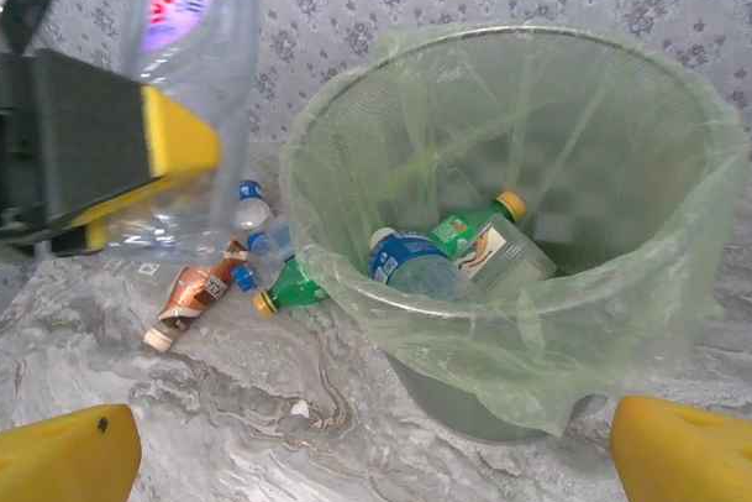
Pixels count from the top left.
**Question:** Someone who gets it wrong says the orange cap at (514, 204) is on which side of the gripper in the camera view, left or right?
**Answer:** left

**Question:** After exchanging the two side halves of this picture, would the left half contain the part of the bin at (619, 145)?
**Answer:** yes

